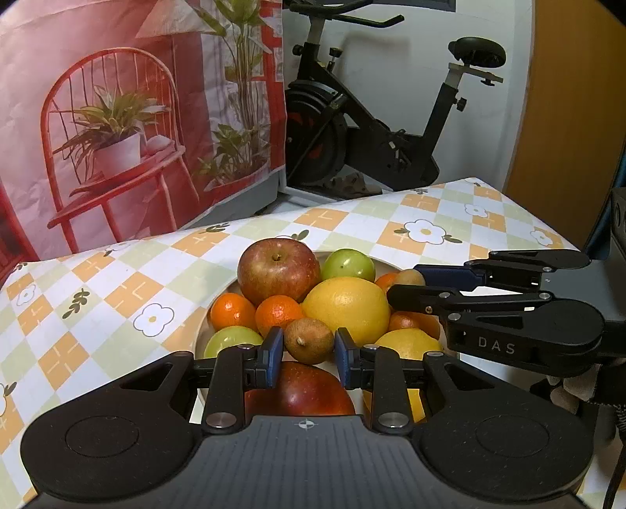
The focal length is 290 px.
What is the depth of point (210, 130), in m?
0.844
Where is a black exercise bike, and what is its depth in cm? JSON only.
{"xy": [375, 129], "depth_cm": 102.8}
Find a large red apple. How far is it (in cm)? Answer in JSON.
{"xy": [279, 273], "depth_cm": 21.3}
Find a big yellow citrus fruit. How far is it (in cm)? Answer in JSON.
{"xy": [346, 304], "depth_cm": 19.0}
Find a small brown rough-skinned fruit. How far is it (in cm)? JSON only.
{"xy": [308, 346], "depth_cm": 14.5}
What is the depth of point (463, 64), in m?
0.919
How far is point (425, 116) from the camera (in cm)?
113.5
